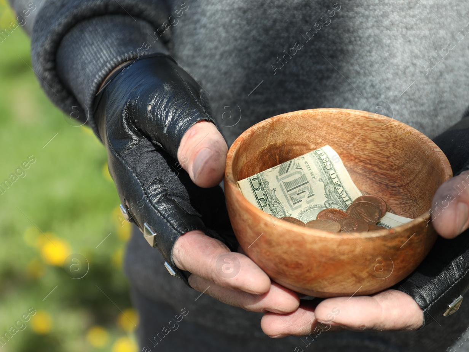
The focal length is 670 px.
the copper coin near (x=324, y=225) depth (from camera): 357 millimeters
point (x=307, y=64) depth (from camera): 399 millimeters
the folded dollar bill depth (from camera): 400 millimeters
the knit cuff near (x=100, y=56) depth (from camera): 384 millimeters
